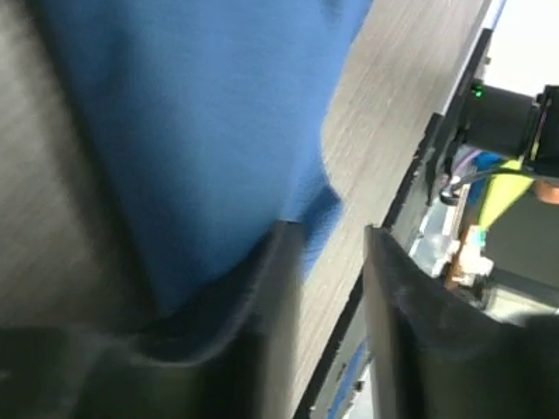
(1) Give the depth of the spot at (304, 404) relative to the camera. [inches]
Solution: 12.5 inches.
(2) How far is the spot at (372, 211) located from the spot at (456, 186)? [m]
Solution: 0.211 meters.
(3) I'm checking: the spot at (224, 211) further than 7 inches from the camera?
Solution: Nope.
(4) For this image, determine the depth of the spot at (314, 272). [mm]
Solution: 234 millimeters.
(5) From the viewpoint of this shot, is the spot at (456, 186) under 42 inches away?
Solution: Yep.
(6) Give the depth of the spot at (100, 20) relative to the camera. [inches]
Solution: 3.0 inches.
